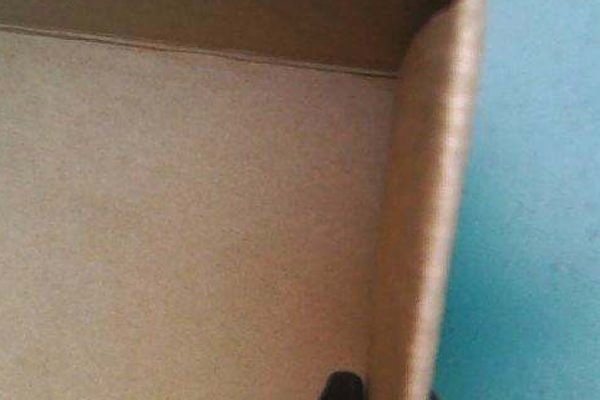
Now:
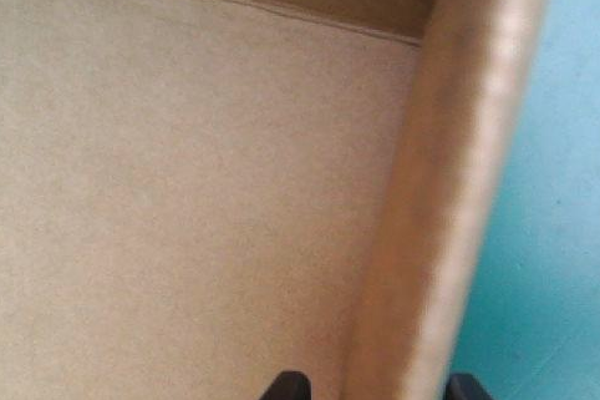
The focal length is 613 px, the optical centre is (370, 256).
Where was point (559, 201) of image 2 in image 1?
[495, 184]
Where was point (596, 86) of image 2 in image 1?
[512, 84]
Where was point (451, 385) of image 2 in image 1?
on the gripper
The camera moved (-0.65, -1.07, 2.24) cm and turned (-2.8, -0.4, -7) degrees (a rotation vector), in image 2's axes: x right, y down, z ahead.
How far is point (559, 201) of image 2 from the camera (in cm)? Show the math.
Same point in image 1: (495, 184)
Lens distortion: small
Without the rotation = (495, 184) rotated by (2.8, 0.4, 7) degrees = (510, 170)
Disparity in x = 510 - 559 = -49 px
Pixels from centre = 510 - 370 = 140 px
Depth = (focal length * move right - pixels from centre * move ahead) / disparity = (613 * (-0.65) - 140 * 2.24) / (-49) = (-398.45 - 313.6) / (-49) = -712.05 / (-49) = 14.5 cm
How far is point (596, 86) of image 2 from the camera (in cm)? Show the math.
Same point in image 1: (512, 84)
Lens distortion: small
Without the rotation = (512, 84) rotated by (2.8, 0.4, 7) degrees = (541, 70)
Disparity in x = 541 - 596 = -55 px
Pixels from centre = 541 - 370 = 171 px
Depth = (focal length * move right - pixels from centre * move ahead) / disparity = (613 * (-0.65) - 171 * 2.24) / (-55) = (-398.45 - 383.04) / (-55) = -781.49 / (-55) = 14.2 cm
